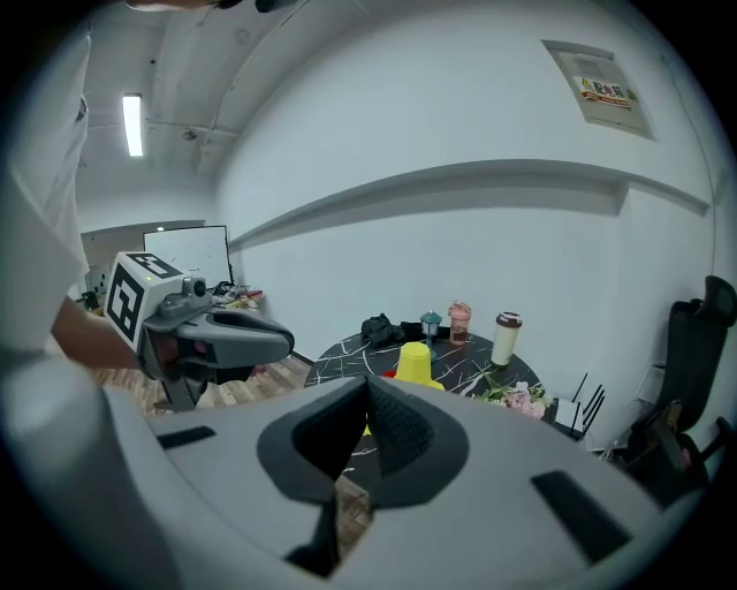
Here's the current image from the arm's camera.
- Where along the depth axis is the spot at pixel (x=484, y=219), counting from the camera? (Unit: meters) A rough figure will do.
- 0.68 m
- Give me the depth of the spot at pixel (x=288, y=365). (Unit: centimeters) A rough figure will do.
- 172 cm
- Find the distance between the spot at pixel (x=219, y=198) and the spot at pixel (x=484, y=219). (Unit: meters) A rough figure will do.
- 3.97 m
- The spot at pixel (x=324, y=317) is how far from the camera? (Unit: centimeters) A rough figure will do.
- 143 cm
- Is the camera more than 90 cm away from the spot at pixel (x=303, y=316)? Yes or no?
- yes
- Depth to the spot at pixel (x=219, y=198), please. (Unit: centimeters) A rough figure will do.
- 241 cm
